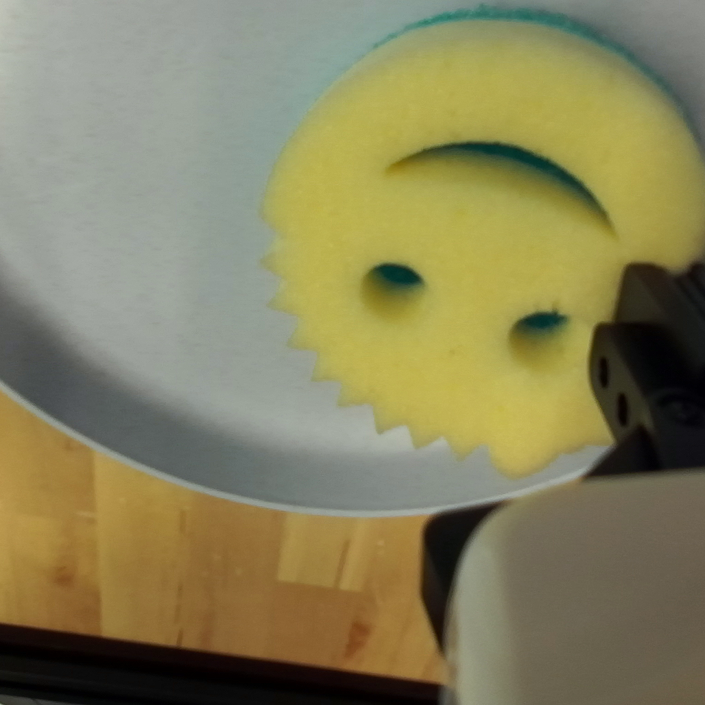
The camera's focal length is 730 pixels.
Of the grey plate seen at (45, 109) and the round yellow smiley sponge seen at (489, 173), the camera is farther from the grey plate.
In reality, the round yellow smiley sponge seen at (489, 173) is 7.6 centimetres wide.
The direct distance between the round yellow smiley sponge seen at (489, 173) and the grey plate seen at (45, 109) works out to 11.5 centimetres.
